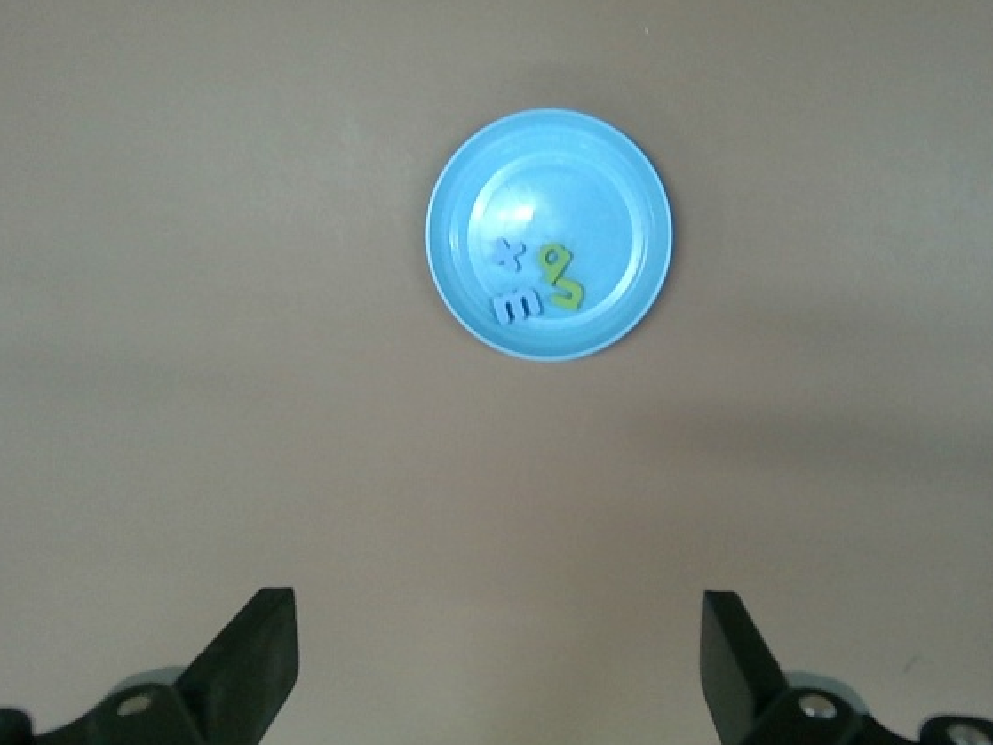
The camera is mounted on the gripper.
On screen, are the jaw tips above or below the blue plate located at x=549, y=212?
below

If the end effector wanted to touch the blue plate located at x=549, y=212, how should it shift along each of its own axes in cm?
1.6 right, 15.6 up and 42.0 forward

